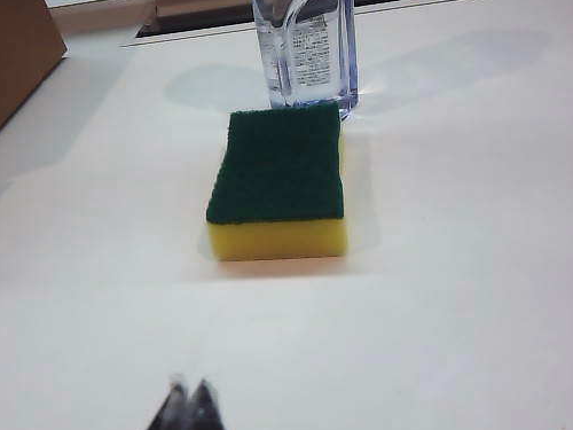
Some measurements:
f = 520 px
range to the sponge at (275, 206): 10 in
